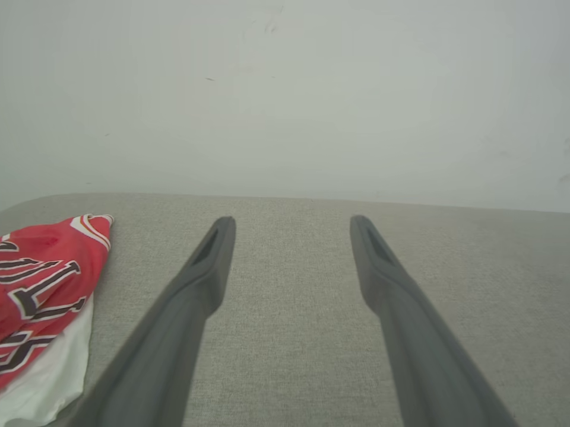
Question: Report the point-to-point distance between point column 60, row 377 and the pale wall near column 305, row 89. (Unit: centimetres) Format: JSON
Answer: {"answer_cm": 52.6}

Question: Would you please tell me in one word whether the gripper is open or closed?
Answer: Open

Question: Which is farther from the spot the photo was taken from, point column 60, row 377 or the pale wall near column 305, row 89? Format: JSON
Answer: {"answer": "pale wall near column 305, row 89"}

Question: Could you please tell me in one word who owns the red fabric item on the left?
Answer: Unknown

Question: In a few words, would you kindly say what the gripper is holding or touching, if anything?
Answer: Nothing at all

